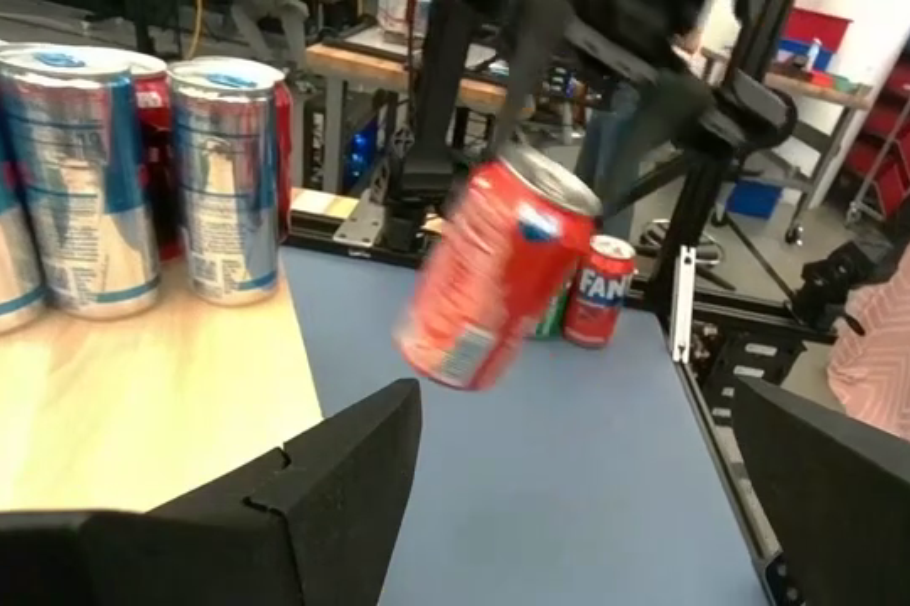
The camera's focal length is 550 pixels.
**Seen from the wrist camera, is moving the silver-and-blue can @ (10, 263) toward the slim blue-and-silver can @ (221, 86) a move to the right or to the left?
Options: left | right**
right

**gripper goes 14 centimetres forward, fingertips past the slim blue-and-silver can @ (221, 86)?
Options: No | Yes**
No

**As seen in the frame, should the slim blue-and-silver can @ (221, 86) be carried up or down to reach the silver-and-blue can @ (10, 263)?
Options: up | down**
down

